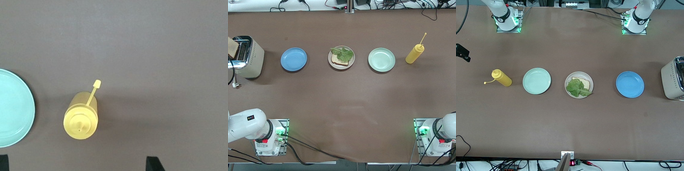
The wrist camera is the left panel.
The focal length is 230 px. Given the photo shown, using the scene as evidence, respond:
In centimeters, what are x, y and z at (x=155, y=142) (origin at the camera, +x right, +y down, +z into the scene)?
(10.5, 14.5, 60.6)

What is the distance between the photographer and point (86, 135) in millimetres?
423

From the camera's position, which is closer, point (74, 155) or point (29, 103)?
point (29, 103)

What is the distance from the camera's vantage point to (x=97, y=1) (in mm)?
553

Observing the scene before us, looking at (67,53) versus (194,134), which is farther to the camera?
(194,134)

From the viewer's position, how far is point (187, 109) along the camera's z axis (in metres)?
0.599

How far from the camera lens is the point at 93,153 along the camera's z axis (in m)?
0.602

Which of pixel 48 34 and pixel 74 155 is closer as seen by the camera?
pixel 48 34

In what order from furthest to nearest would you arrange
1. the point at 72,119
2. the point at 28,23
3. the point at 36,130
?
the point at 36,130, the point at 28,23, the point at 72,119

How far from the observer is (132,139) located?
602mm

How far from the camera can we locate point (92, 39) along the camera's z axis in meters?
0.564

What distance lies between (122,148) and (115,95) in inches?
5.39

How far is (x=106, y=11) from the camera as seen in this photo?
557 millimetres

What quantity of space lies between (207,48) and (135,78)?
0.186m

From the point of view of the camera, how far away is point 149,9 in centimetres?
56.2

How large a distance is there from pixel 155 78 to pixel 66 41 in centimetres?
23.6

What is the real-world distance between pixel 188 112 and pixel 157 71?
0.129 meters

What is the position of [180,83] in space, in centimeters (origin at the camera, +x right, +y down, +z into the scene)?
(16.3, -0.5, 59.0)

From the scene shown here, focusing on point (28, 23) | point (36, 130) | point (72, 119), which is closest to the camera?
point (72, 119)

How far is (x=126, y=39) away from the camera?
0.568 metres

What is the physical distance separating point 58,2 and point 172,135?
0.433 meters

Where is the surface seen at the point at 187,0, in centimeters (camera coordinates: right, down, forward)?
(17.4, -20.2, 56.5)

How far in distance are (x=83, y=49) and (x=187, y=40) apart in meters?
0.253
